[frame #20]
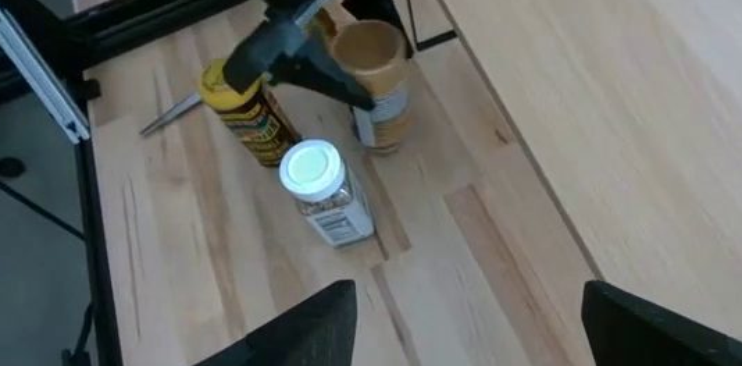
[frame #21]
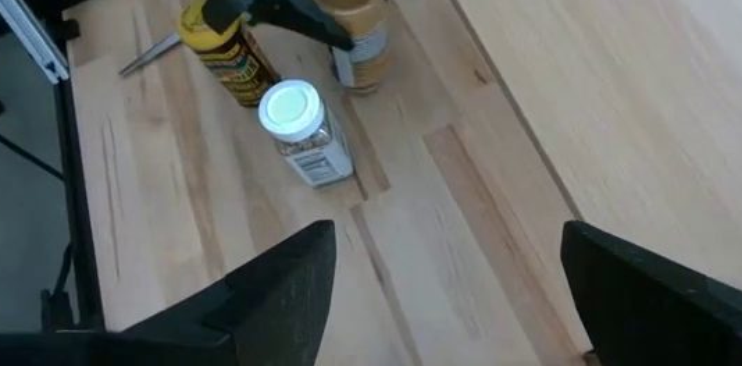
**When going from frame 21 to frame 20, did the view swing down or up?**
up

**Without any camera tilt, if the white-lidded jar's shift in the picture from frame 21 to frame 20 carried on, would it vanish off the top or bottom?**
bottom

